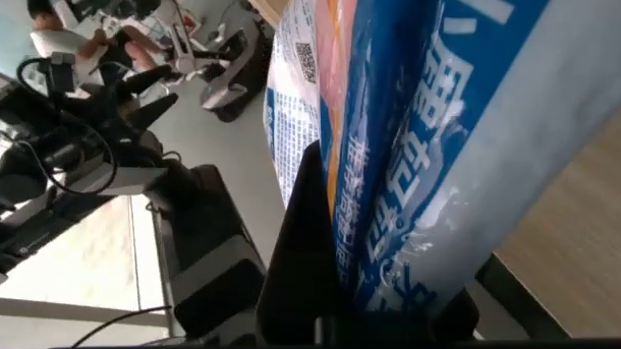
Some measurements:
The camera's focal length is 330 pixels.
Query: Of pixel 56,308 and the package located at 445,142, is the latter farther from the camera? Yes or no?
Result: No.
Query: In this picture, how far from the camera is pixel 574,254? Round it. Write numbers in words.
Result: Thirty-five centimetres.
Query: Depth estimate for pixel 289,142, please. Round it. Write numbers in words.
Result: Fourteen centimetres.
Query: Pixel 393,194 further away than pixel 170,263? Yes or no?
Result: No.
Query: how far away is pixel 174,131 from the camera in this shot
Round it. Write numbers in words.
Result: Two hundred fifty-eight centimetres.
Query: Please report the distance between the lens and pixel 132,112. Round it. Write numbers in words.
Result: Forty-eight centimetres.
